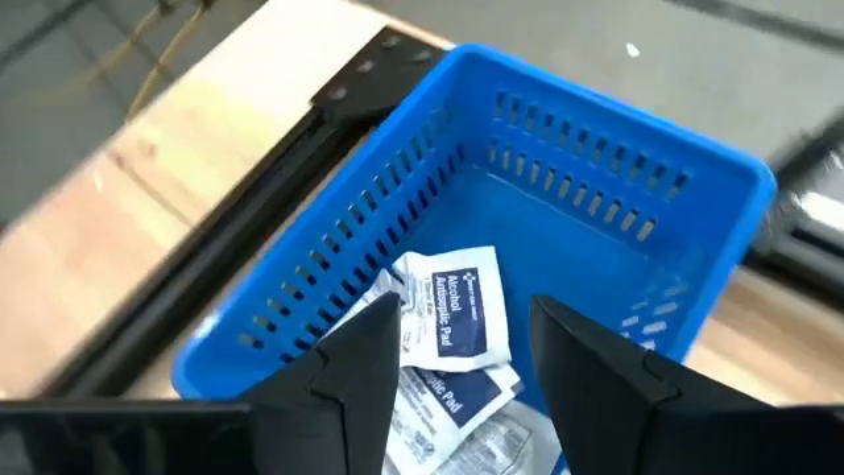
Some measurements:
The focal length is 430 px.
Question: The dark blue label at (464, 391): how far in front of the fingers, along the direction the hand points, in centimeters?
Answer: around 3.1 cm

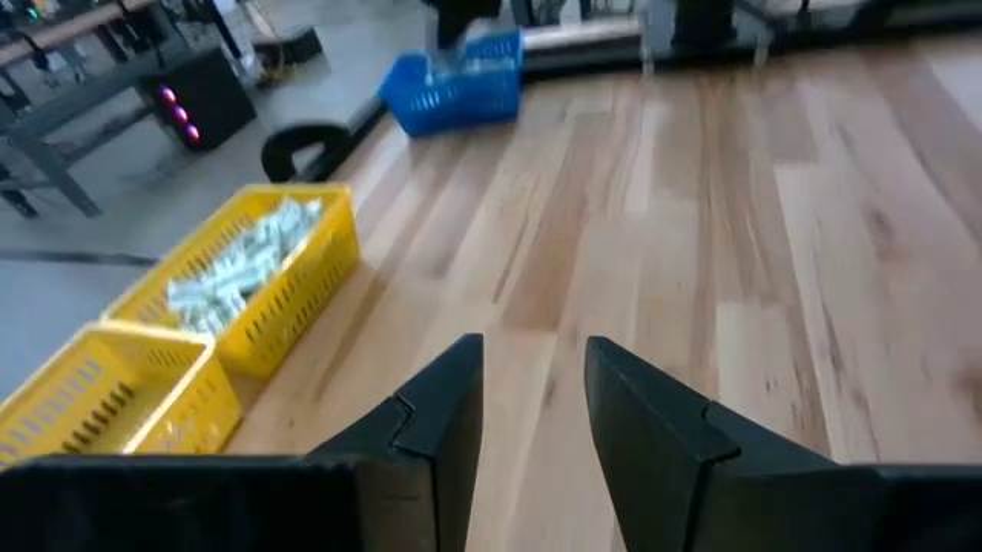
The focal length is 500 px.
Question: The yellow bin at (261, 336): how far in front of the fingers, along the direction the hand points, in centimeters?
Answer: around 18.2 cm

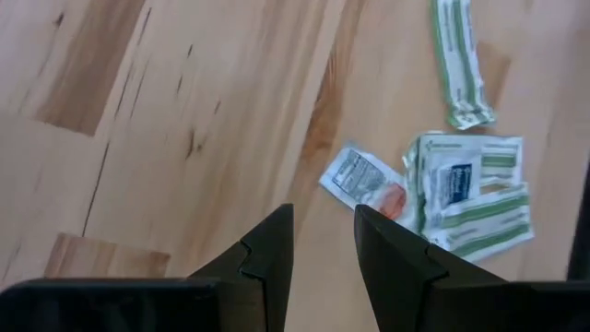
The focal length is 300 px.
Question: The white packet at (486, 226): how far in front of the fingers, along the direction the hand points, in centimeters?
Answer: around 7.6 cm

